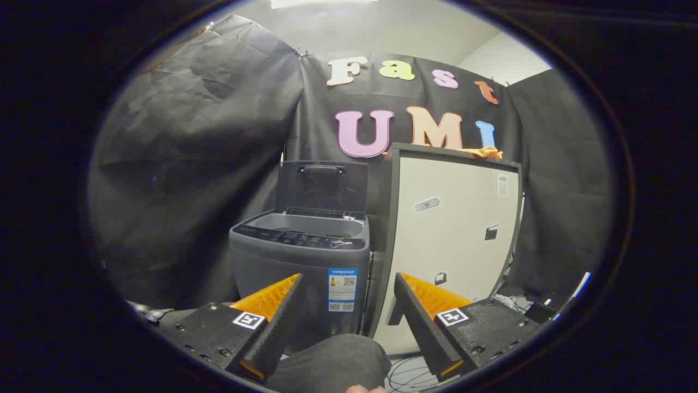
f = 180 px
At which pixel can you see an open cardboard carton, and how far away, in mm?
I can't see the open cardboard carton here.
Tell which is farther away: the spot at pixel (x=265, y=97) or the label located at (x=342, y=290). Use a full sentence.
Given the spot at pixel (x=265, y=97) and the label located at (x=342, y=290), the farther one from the lens is the spot at pixel (x=265, y=97).
